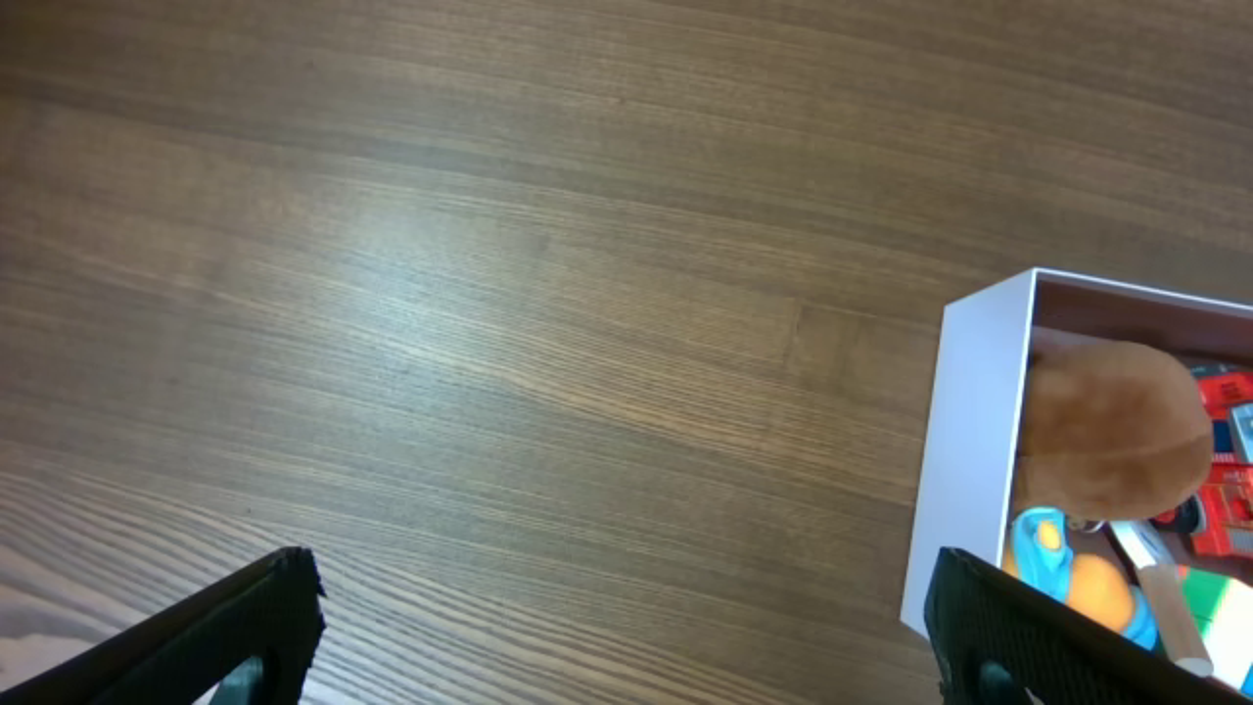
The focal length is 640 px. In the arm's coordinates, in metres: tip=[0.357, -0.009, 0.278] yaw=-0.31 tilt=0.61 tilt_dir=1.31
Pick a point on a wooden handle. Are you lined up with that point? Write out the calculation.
Wooden handle: at (1160, 576)
Spot straight below the gripper: (642, 486)
Error right in the image ~ 0.267 m
Error up in the image ~ -0.043 m
Image right, in the arm's axes = (cos(yaw), sin(yaw)) = (cos(-0.31), sin(-0.31)) = (0.952, -0.305)
Image up, in the arm's axes = (-sin(yaw), cos(yaw)) = (0.305, 0.952)
Move = error right * image right + error up * image up = 0.267 * (0.952, -0.305) + (-0.043) * (0.305, 0.952) = (0.241, -0.122) m
New position = tip + move = (0.357, -0.009) + (0.241, -0.122) = (0.598, -0.131) m
Distance to move = sqrt(0.241**2 + (-0.122)**2) = 0.270 m
Lined up (within 0.02 m)? 0.270 >= 0.02, so no
